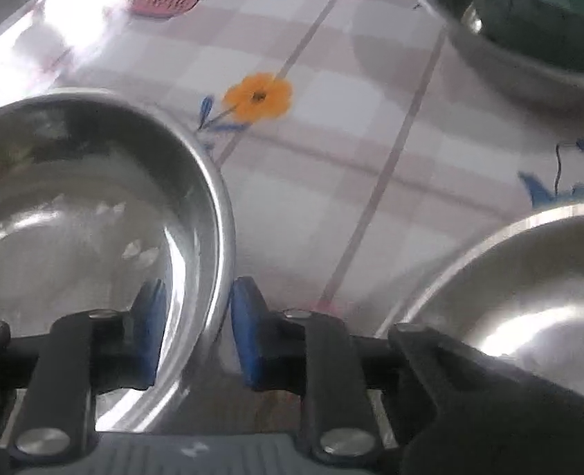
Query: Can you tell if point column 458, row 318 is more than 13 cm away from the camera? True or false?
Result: True.
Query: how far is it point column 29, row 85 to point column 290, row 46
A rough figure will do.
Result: Roughly 17 cm.
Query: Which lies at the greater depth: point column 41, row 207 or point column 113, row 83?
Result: I think point column 113, row 83.
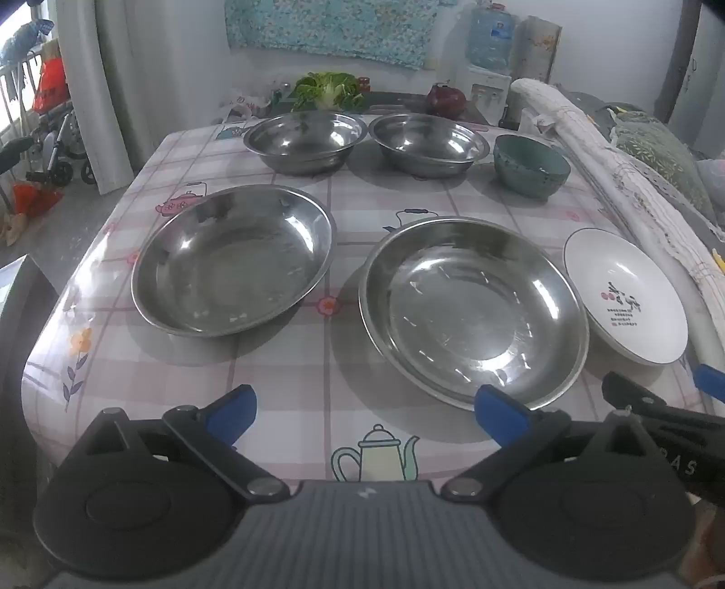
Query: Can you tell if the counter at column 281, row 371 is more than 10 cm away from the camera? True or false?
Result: True.
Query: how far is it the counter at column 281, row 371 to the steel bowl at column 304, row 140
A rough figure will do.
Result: Roughly 36 cm.
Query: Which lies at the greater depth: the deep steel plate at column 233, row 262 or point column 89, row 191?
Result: I think point column 89, row 191.
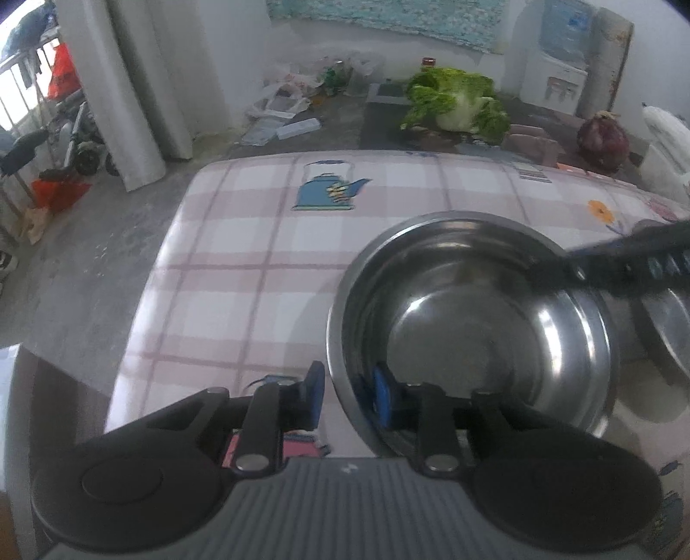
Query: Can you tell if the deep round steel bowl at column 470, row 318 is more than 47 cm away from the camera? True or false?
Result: False.
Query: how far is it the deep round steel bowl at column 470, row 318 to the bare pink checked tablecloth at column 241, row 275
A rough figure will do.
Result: Roughly 17 cm.
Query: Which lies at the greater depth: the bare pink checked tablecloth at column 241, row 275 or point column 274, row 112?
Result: I think point column 274, row 112.
